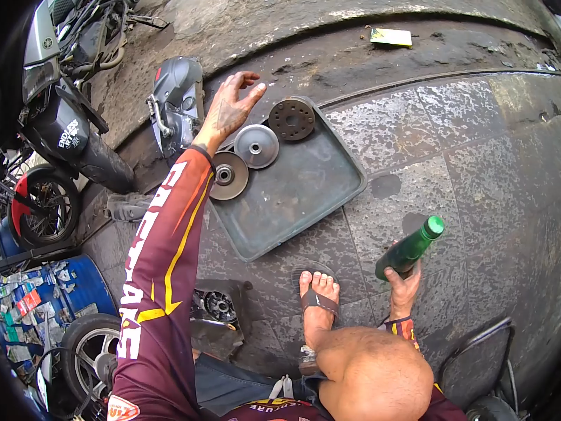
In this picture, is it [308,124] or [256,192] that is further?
[256,192]

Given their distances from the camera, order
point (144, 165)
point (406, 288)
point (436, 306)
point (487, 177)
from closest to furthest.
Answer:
1. point (406, 288)
2. point (487, 177)
3. point (436, 306)
4. point (144, 165)

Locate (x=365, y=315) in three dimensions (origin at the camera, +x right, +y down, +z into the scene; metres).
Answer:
(0.226, 0.286, 0.506)

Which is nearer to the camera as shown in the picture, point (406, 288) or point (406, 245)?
point (406, 245)

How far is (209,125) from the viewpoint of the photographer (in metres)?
0.293

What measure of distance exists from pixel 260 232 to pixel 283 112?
298mm

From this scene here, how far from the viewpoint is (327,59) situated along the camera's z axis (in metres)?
0.530

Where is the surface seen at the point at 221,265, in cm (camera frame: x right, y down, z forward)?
(-17.4, 16.1, 60.6)

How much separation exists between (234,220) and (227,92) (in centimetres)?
34.0

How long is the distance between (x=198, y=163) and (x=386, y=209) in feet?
1.363

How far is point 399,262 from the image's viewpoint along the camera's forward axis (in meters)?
0.321

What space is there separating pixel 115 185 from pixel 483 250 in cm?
112.4

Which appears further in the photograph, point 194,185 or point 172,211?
point 194,185

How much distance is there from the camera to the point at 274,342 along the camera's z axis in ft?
1.931

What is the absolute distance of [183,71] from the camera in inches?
20.68

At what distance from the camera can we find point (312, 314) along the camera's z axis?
1.536 feet

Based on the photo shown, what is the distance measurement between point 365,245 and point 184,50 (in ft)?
3.171

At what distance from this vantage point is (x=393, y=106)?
44.1 cm

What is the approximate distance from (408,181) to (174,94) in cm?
70.7

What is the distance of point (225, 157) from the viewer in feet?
1.687

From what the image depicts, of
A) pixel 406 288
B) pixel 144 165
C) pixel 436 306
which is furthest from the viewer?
pixel 144 165

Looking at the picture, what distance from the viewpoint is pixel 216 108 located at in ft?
0.970

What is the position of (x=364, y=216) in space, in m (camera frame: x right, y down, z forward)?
(0.199, 0.016, 0.487)
